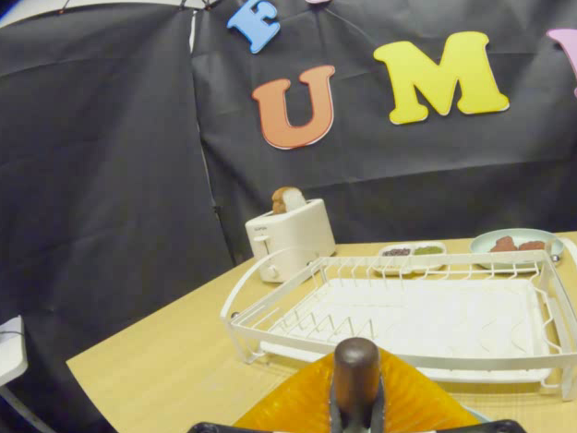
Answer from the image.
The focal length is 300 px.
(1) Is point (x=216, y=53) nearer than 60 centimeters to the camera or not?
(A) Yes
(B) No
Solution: B
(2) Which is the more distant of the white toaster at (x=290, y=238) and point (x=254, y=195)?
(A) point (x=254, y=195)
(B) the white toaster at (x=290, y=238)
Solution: A
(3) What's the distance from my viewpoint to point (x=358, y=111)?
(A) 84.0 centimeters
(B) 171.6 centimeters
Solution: A
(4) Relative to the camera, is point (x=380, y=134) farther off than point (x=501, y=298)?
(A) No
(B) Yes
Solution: B
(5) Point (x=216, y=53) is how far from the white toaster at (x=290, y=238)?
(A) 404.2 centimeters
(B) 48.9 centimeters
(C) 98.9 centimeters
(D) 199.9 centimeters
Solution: C
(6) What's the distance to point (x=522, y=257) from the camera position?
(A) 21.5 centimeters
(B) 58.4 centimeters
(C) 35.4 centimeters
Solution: C
